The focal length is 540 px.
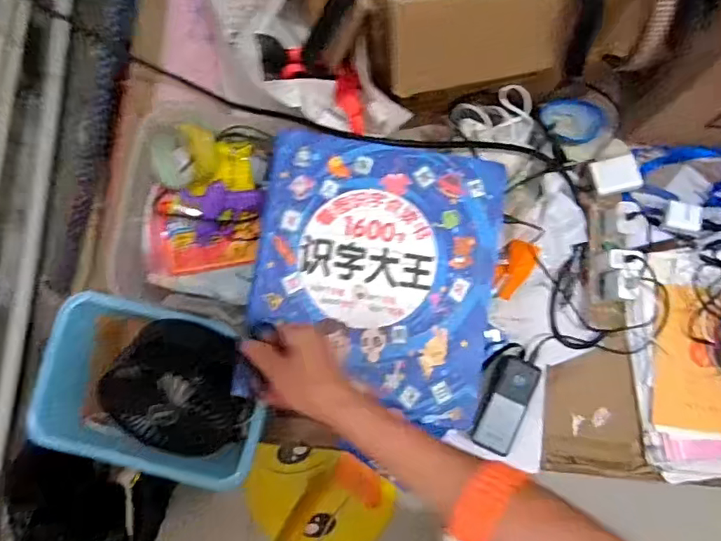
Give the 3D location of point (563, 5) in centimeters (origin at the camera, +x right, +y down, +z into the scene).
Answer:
(21.3, -27.7, 55.7)

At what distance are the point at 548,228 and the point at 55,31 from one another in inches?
44.68

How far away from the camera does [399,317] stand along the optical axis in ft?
2.041

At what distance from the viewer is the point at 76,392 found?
69.0 centimetres

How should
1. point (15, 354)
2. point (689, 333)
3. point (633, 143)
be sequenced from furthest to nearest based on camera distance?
1. point (15, 354)
2. point (633, 143)
3. point (689, 333)

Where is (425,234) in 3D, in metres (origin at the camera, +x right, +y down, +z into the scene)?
(0.077, -0.043, 0.631)

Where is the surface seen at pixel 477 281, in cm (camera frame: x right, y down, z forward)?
(13.7, 1.3, 62.6)

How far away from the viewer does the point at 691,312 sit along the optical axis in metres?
0.748

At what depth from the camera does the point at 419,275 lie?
0.627 m

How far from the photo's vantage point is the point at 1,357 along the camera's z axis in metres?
1.103

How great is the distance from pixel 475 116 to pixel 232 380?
482mm

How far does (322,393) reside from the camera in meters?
0.444

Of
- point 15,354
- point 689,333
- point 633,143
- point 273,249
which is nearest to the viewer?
point 273,249

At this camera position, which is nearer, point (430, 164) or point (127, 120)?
point (430, 164)

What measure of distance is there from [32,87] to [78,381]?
83.0 cm

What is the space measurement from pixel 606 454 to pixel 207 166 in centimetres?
70.3

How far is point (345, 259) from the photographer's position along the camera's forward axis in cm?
63.1

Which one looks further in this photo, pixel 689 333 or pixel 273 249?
pixel 689 333

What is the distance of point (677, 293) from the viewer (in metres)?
0.761

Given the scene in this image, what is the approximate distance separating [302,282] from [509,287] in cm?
31.1

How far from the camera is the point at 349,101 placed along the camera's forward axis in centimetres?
65.7

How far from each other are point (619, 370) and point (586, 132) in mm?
362

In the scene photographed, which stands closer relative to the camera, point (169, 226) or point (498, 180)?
point (498, 180)
